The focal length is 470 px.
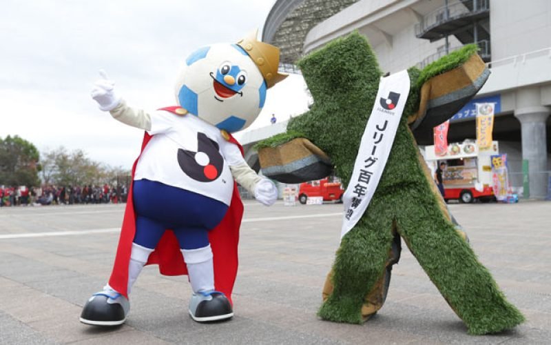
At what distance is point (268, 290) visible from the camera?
4.18 meters

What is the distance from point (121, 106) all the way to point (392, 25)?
31.5 meters

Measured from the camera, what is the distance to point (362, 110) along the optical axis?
3.05 m

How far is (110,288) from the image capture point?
10.2 feet

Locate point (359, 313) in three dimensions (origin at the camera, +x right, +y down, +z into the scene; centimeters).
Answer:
(55, 92, 307)

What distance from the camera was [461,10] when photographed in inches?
1051

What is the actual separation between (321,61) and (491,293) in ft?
5.88

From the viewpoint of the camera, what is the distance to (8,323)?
317 centimetres

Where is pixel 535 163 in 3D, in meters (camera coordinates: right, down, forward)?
(11.60, -0.38, 20.98)

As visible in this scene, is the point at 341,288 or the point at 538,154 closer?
the point at 341,288

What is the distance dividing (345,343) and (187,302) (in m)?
1.62

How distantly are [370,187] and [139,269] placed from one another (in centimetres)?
166

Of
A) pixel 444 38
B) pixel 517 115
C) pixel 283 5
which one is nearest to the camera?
pixel 517 115

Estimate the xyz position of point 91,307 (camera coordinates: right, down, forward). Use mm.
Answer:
(-1172, 857, 2992)

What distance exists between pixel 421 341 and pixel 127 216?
2046 mm

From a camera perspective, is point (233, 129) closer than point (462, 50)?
No

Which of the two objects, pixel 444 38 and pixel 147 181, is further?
pixel 444 38

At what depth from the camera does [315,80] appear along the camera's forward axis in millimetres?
3230

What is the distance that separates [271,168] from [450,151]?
1770 cm

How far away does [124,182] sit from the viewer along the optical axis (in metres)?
37.2

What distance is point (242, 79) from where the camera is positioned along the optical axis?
3.44 meters

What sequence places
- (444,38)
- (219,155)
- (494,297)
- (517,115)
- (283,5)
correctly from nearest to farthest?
(494,297) → (219,155) → (517,115) → (444,38) → (283,5)

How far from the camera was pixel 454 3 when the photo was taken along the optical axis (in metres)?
26.8
